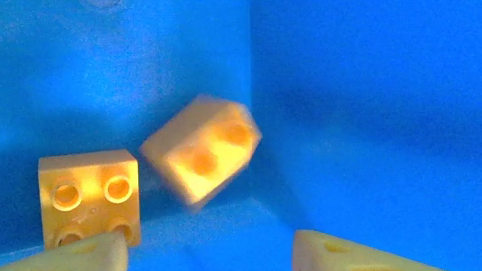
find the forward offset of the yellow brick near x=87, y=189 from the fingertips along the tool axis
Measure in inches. approx. 0.9 in
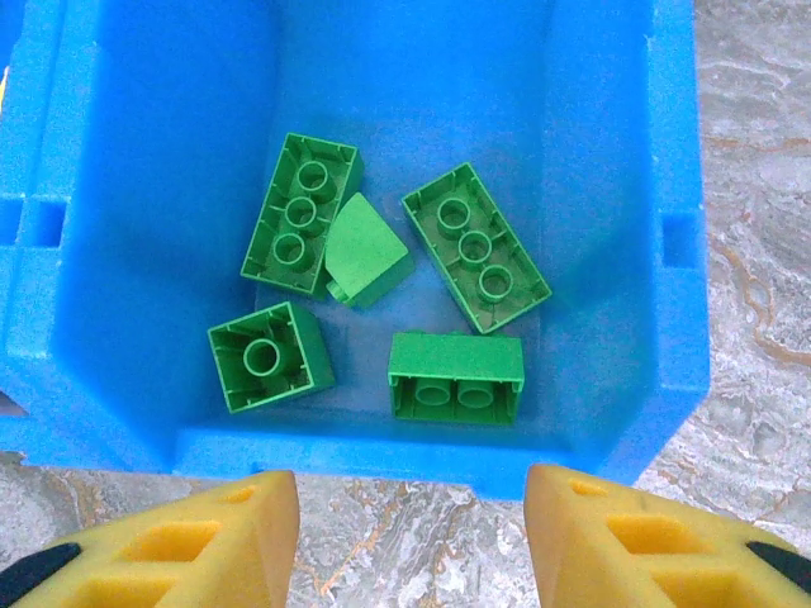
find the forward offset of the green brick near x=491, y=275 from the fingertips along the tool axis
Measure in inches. approx. 4.4 in
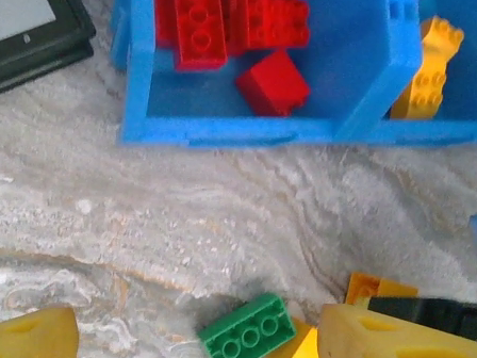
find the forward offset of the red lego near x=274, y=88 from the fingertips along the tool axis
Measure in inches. approx. 8.8 in
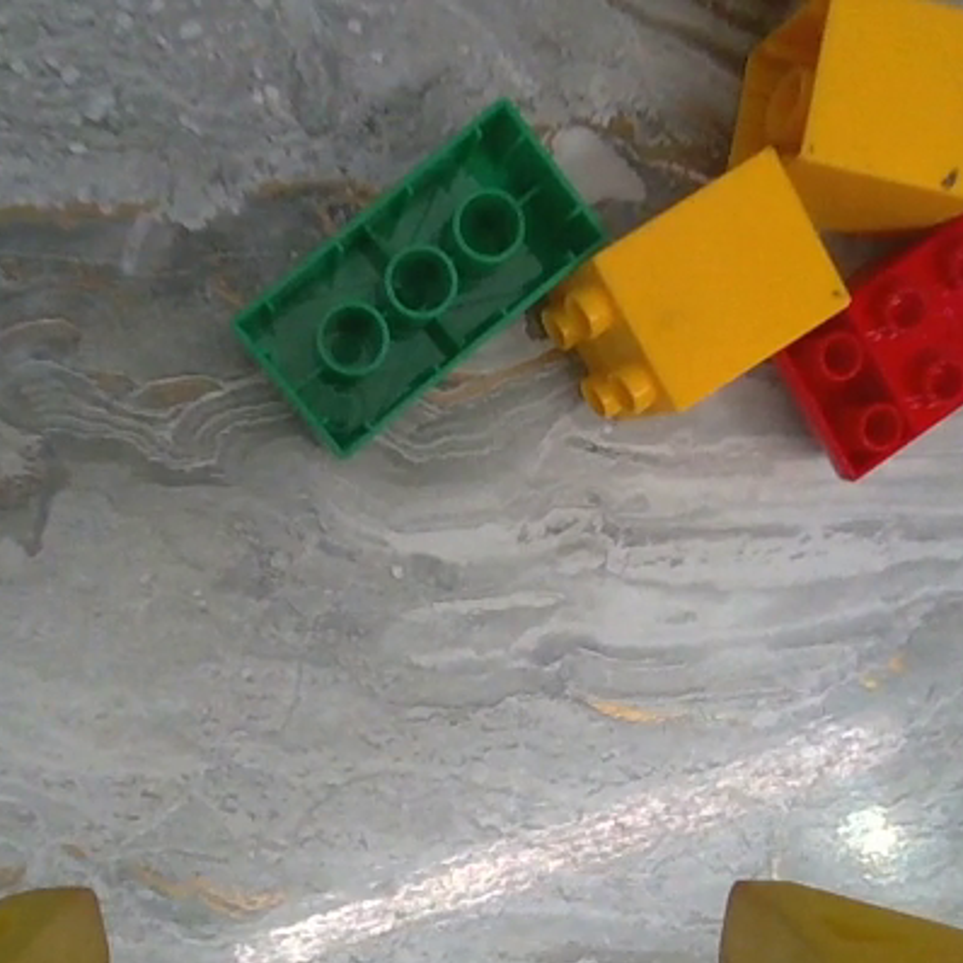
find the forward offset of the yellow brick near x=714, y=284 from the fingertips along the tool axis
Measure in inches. approx. 4.1 in
